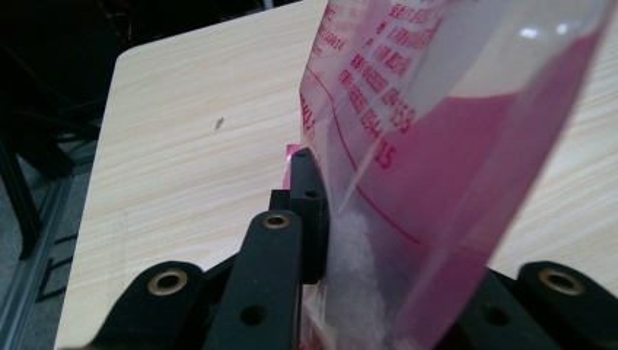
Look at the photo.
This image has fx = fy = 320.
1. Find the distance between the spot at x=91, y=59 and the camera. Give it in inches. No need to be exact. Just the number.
45
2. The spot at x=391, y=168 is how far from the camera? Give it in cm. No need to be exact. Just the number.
7
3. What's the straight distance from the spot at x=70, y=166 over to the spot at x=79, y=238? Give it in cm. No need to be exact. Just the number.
110
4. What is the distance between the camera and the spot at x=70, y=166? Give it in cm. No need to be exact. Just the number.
108
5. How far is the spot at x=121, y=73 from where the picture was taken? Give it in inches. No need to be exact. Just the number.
14
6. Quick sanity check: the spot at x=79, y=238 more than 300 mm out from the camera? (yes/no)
no
